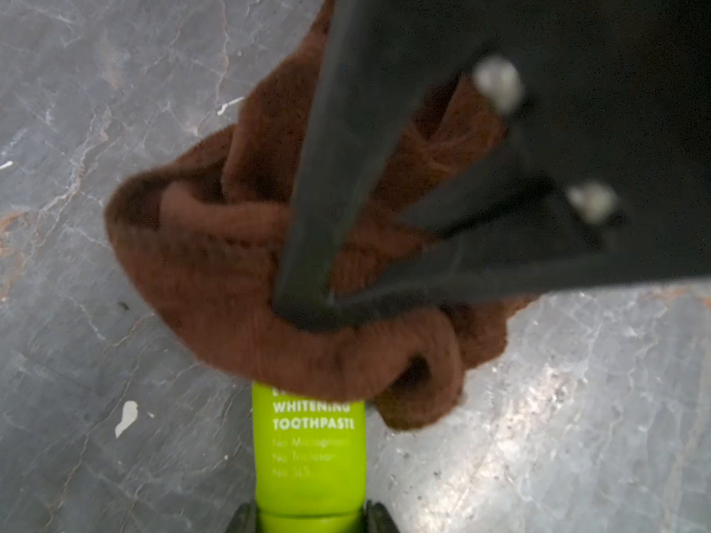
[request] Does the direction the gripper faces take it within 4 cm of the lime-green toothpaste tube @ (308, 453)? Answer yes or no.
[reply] Yes
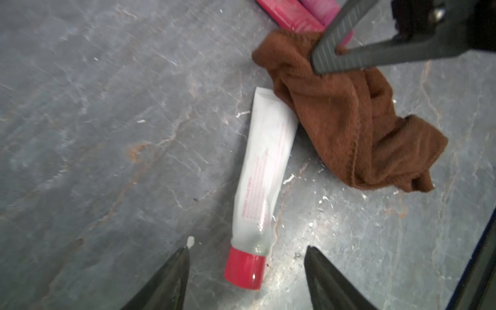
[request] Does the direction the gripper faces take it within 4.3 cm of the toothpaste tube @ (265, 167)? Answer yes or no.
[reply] Yes
